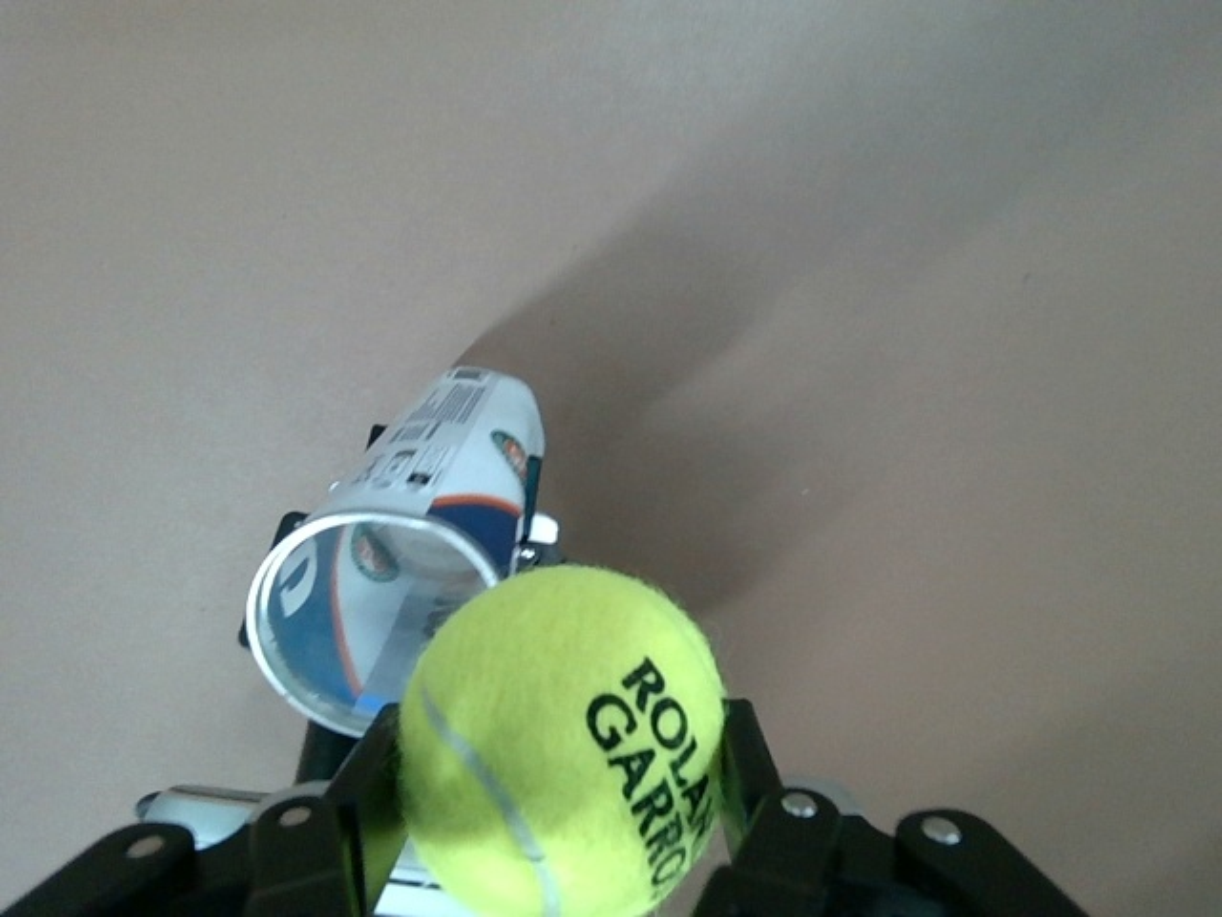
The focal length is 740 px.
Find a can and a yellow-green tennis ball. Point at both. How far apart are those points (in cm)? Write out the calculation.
Can: pixel (316, 591), depth ≈ 24.1 cm
Yellow-green tennis ball: pixel (562, 717), depth ≈ 12.5 cm
Difference across the image ≈ 8.9 cm
Depth difference = 24.1 - 12.5 = 11.6 cm
Distance = sqrt(difference across the image^2 + depth difference^2) = sqrt(8.9^2 + 11.6^2) = 14.6 cm
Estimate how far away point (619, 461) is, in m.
0.409
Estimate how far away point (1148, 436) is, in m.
0.404
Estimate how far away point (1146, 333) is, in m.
0.384
